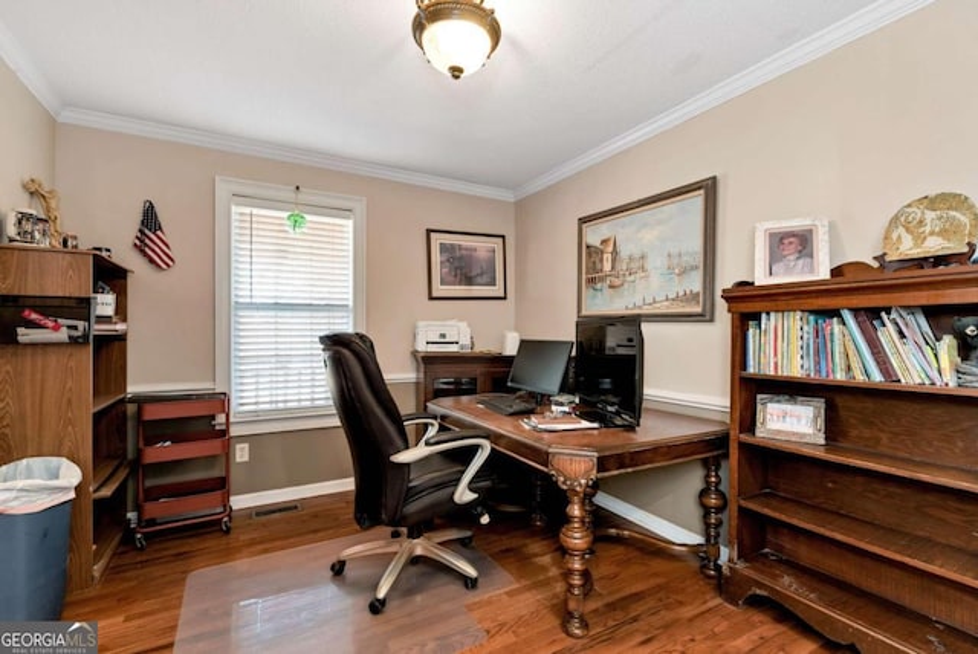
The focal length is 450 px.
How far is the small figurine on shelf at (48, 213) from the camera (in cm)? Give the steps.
Opposite edges: (28, 177), (60, 246)
Actual span ~ 38.9 cm
Span in the image = sqrt((60 - 28)**2 + (246 - 177)**2) = 76 px
Distance = focal length * actual span / span in the image = 450 * 38.9 / 76 = 230.3 cm
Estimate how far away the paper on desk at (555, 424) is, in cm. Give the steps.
Opposite edges: (522, 423), (599, 424)
Actual span ~ 36.4 cm
Span in the image = sqrt((599 - 522)**2 + (424 - 423)**2) = 77 px
Distance = focal length * actual span / span in the image = 450 * 36.4 / 77 = 212.7 cm
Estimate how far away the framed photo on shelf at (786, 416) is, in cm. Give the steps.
Opposite edges: (755, 416), (825, 422)
Actual span ~ 29.8 cm
Span in the image = sqrt((825 - 755)**2 + (422 - 416)**2) = 70 px
Distance = focal length * actual span / span in the image = 450 * 29.8 / 70 = 191.6 cm
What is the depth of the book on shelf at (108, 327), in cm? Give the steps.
Opposite edges: (92, 327), (127, 327)
Actual span ~ 18.8 cm
Span in the image = 127 - 92 = 35 px
Distance = focal length * actual span / span in the image = 450 * 18.8 / 35 = 241.7 cm
